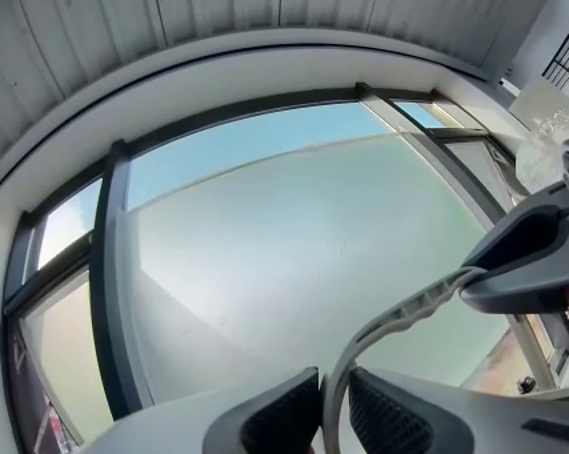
distance from camera to the spot at <208, 228>, in mm? Reply in plain English.
Somewhere near 790 mm.
Between the spot at <473, 242> and the spot at <496, 184>, what's the distance, in mm? Reply in plain English.
689 mm or so.
Checking: how far is the spot at <496, 184> from my camera right now, in mm? Reply in plain English.
Estimated at 914 mm.
How far off is the spot at <449, 281> from whoever took this picture, in mm? Reply in plain English.
About 106 mm.
closer one? the spot at <384, 109> / the spot at <432, 250>
Reply in plain English.
Should be the spot at <432, 250>.
depth from camera for the spot at <159, 401>
Use mm. Reply in plain English.
Roughly 459 mm from the viewpoint.
Need depth of the spot at <473, 242> from the camera. Use mm. Reply in plain English.
It's about 681 mm away.
Please estimate how far the spot at <384, 109> lies from the spot at <432, 250>. Use mm. Reply in plain English.
That's roughly 1034 mm.
